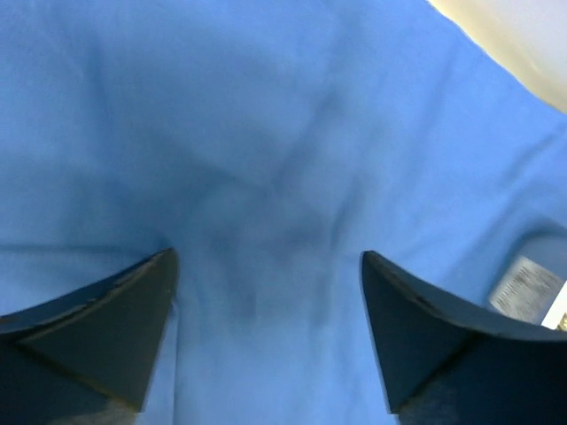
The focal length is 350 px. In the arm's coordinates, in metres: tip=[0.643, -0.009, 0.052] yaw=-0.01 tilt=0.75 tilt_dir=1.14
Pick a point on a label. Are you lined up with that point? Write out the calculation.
Label: pixel (528, 287)
Going straight down, the gripper lands at: (251, 238)
Error right in the image: about 0.173 m
Error up in the image: about -0.041 m
Image right, in the arm's axes = (cos(yaw), sin(yaw)) = (cos(-0.01), sin(-0.01)) = (1.000, -0.010)
Image up, in the arm's axes = (-sin(yaw), cos(yaw)) = (0.010, 1.000)
Move = error right * image right + error up * image up = 0.173 * (1.000, -0.010) + (-0.041) * (0.010, 1.000) = (0.173, -0.043) m
Goal = tip + move = (0.643, -0.009) + (0.173, -0.043) = (0.816, -0.052) m
Length of the move = sqrt(0.173^2 + (-0.043)^2) = 0.178 m
Lined up (within 0.02 m)? 0.178 >= 0.02, so no
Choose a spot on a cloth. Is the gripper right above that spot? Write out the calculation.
Cloth: pixel (275, 139)
Going straight down, the gripper lands at: (251, 238)
Error right in the image: about 0.013 m
Error up in the image: about 0.049 m
Image right, in the arm's axes = (cos(yaw), sin(yaw)) = (cos(-0.01), sin(-0.01)) = (1.000, -0.010)
Image up, in the arm's axes = (-sin(yaw), cos(yaw)) = (0.010, 1.000)
Move = error right * image right + error up * image up = 0.013 * (1.000, -0.010) + 0.049 * (0.010, 1.000) = (0.013, 0.049) m
Goal = tip + move = (0.643, -0.009) + (0.013, 0.049) = (0.656, 0.040) m
Length of the move = sqrt(0.013^2 + 0.049^2) = 0.051 m
Lined up (within 0.02 m)? 0.051 >= 0.02, so no
